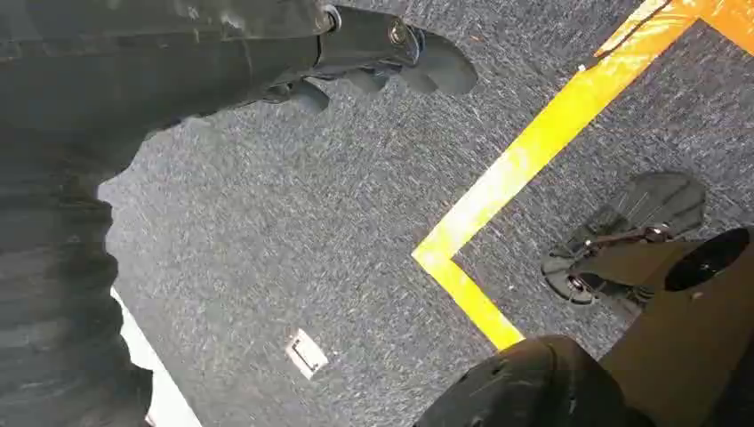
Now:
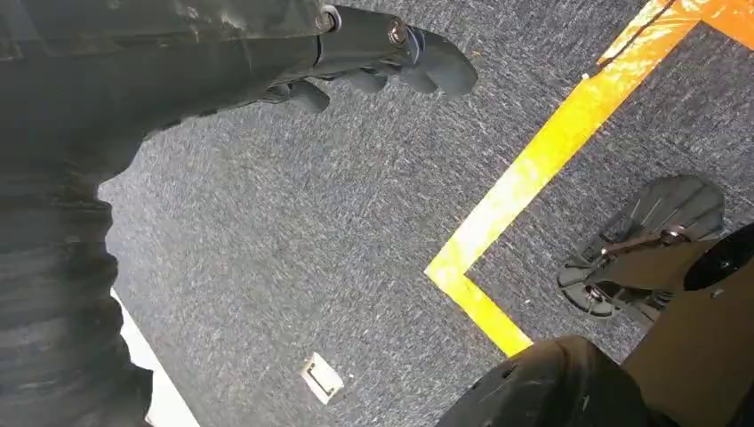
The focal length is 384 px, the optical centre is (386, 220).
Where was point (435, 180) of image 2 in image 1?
[426, 164]
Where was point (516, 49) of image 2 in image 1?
[514, 36]
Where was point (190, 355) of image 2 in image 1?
[175, 328]
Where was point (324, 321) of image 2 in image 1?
[310, 299]
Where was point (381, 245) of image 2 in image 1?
[370, 227]
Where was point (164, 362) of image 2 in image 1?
[148, 334]
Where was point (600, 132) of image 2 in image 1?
[592, 125]
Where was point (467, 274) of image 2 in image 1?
[453, 259]
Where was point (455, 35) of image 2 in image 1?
[454, 17]
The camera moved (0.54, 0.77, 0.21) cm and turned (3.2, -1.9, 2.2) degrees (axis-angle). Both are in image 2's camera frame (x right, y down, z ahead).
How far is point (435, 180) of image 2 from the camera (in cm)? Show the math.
In image 1: (426, 164)
Lens distortion: small
Corrected for the turn = (426, 164) rotated by (-3.2, 1.9, -2.2) degrees = (437, 184)
Disparity in y = 184 - 180 = 4 px, too small to triangulate
Estimated depth ~ 73.7 cm
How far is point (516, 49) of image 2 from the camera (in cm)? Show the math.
In image 1: (514, 36)
Lens distortion: small
Corrected for the turn = (514, 36) rotated by (-3.2, 1.9, -2.2) degrees = (518, 55)
Disparity in y = 55 - 49 = 6 px, too small to triangulate
Estimated depth ~ 61.7 cm
